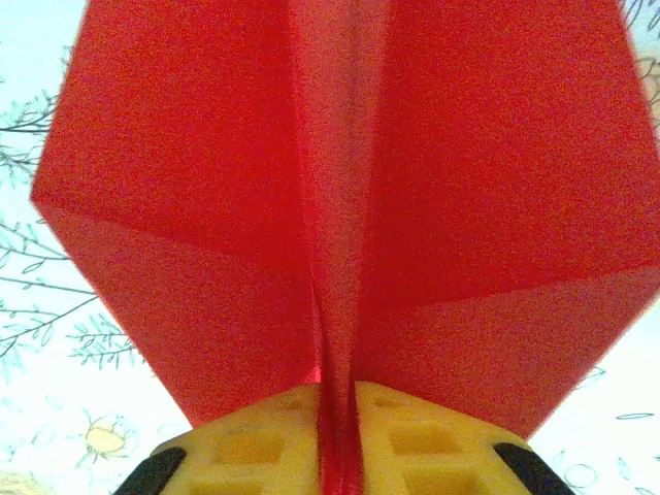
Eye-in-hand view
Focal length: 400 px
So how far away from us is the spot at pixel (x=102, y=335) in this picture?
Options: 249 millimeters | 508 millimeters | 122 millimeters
122 millimeters
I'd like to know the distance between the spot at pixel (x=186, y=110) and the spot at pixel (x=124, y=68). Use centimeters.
1.7 centimeters
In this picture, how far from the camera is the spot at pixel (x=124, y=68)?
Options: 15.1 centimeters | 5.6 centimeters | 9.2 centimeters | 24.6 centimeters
9.2 centimeters
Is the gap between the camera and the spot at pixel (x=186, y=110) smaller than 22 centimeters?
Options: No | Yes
Yes
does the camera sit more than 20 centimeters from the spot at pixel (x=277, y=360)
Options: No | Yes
No
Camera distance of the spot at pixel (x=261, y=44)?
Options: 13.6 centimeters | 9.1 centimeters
9.1 centimeters
